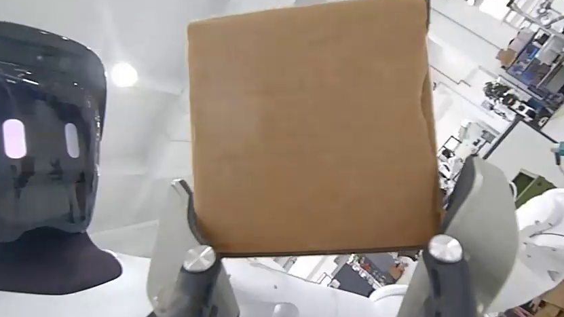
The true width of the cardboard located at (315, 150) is 3 in.
